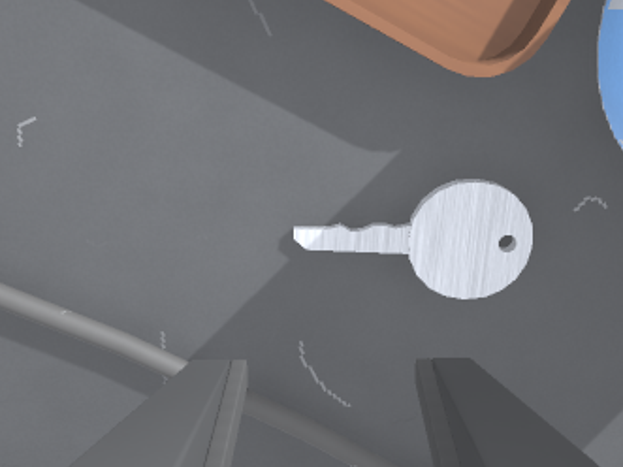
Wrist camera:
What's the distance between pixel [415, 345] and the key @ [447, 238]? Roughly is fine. 3 cm
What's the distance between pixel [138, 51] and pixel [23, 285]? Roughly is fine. 6 cm
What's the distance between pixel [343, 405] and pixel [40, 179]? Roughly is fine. 9 cm
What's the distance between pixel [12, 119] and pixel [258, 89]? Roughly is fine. 5 cm
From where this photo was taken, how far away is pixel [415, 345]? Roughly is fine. 15 cm
